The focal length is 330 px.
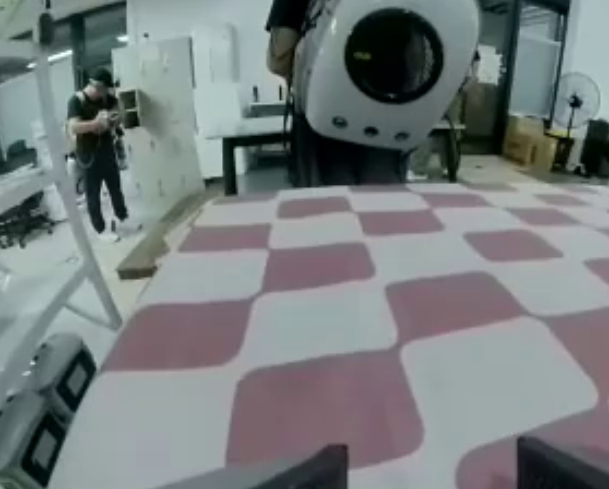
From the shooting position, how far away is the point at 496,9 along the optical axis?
142.34 inches

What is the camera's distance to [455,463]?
10.3 centimetres

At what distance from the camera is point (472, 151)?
436.5cm

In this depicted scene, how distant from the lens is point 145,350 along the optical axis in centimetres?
20.3

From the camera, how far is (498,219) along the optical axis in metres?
0.32

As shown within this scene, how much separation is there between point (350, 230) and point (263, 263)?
94 millimetres

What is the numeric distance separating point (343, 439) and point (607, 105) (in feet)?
20.25

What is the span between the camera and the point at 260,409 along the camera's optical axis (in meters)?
0.15

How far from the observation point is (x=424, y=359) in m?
0.16

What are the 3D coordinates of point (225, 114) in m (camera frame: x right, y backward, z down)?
(-0.909, -3.773, -1.422)

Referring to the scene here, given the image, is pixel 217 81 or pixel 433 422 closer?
pixel 433 422

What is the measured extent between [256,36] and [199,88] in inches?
34.09

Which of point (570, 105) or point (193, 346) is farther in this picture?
point (570, 105)

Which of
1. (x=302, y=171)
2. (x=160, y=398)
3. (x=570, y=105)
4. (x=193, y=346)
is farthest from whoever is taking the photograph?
(x=570, y=105)

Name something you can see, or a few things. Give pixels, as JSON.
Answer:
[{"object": "round white pack", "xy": [389, 51]}]

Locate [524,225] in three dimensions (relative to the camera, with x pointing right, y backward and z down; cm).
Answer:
(23.2, -30.2, -2.6)

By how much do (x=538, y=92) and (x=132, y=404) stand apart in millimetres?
5700

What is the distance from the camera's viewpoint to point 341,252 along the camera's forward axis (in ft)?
0.94
